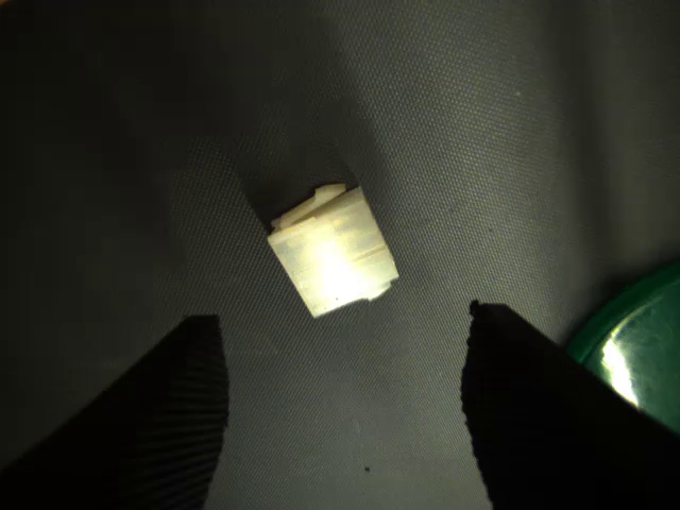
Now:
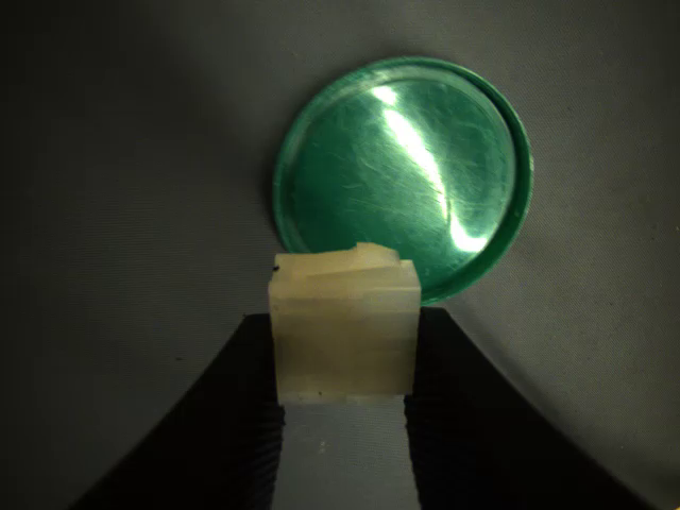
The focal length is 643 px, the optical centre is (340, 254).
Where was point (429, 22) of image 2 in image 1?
out of view
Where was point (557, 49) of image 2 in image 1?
out of view
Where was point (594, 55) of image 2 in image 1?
out of view
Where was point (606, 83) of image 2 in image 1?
out of view
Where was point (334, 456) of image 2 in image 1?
out of view
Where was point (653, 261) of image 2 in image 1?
out of view
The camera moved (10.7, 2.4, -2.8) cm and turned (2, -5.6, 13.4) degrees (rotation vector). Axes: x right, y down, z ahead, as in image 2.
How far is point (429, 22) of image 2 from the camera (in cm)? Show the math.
Same point in image 1: out of view, so can't triangulate
Depth ≈ 20.7 cm
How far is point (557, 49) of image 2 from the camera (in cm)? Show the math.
Same point in image 1: out of view, so can't triangulate
Depth ≈ 21.2 cm
